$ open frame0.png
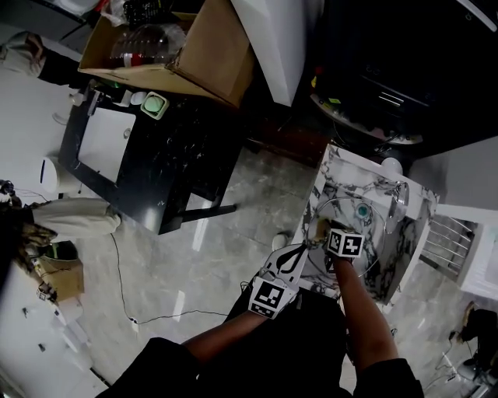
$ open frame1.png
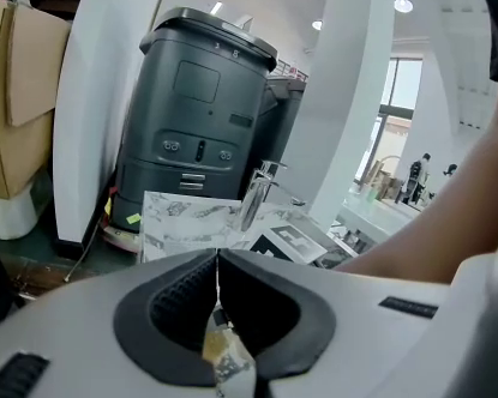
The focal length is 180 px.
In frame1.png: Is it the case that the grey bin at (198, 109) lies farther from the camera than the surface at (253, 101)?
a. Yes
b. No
b.

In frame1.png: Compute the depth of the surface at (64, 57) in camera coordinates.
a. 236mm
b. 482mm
a.

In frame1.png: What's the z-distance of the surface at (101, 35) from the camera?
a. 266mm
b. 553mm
a.

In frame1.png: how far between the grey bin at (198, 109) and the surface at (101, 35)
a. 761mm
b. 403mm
b.

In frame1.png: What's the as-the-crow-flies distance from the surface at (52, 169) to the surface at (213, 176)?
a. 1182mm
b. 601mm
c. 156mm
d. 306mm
b.

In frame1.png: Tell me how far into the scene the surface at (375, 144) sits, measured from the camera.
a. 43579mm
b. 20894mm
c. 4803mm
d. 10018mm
c.

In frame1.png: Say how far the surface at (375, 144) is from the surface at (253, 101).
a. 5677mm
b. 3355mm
a.

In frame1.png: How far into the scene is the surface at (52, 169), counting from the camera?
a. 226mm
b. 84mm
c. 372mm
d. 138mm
c.

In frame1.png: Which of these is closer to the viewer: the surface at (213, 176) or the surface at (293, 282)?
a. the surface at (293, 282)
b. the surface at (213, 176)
a.

